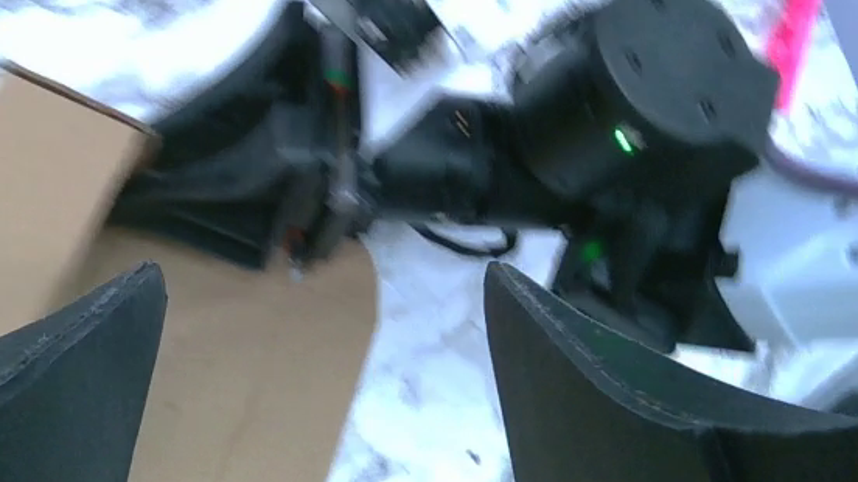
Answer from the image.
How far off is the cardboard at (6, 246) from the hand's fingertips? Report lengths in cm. 11.1 cm
